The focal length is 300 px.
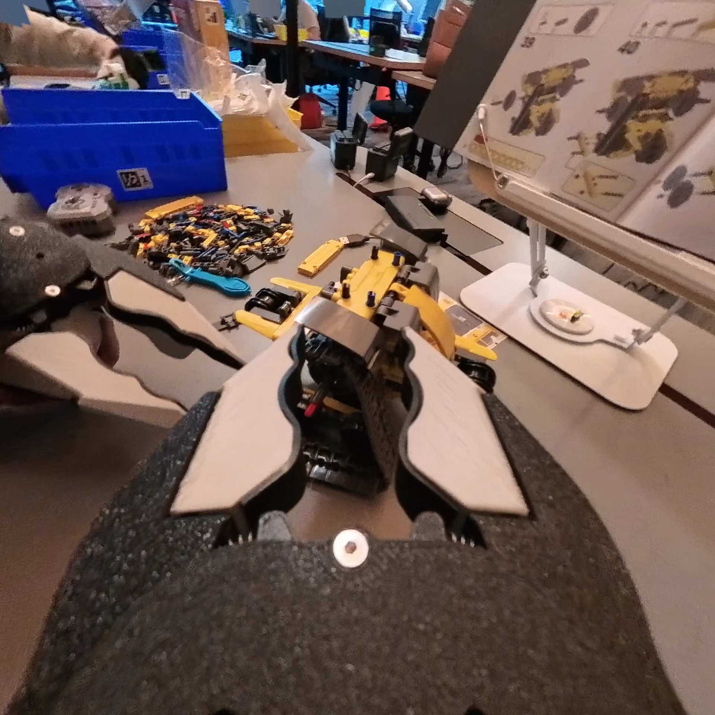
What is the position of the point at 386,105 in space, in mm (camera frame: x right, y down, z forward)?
(243, -2122, 2531)

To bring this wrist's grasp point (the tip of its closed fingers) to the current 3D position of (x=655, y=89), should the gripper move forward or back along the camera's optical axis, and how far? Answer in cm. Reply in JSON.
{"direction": "forward", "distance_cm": 5.8}

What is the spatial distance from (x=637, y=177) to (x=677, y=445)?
0.236 metres

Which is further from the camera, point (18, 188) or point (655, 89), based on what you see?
point (18, 188)

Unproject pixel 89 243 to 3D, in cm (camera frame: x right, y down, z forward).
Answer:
(-17.1, -7.3, 19.2)

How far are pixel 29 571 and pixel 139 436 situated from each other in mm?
90

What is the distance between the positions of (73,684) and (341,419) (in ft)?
0.676

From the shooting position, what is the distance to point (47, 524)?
0.192 m

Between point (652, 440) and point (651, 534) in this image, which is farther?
point (652, 440)

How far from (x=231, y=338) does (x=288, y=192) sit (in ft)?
1.264

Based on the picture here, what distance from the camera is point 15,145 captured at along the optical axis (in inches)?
14.85

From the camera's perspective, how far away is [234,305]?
1.130 feet

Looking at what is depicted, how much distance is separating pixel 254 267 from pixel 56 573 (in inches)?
12.90

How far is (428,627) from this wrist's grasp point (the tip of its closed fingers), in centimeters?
12.2

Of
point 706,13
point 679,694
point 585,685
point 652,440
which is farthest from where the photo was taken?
point 652,440

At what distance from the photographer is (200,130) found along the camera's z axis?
0.458 m

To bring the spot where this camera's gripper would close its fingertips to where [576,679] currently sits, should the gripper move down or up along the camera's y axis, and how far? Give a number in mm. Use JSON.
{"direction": "down", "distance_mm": 56}

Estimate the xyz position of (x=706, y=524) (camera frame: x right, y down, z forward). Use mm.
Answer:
(266, 127, 228)

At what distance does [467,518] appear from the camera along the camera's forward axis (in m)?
0.063

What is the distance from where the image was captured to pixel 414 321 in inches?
6.91

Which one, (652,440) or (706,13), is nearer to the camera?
(706,13)

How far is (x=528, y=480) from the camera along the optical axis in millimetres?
68

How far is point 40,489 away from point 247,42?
15.160 ft

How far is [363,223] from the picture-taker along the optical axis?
1.672ft

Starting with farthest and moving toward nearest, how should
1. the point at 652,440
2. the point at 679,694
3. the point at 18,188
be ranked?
1. the point at 18,188
2. the point at 652,440
3. the point at 679,694

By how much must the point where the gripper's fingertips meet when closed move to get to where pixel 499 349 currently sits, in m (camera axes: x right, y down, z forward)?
(0.159, 0.005, 0.184)

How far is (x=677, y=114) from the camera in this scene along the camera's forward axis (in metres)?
0.204
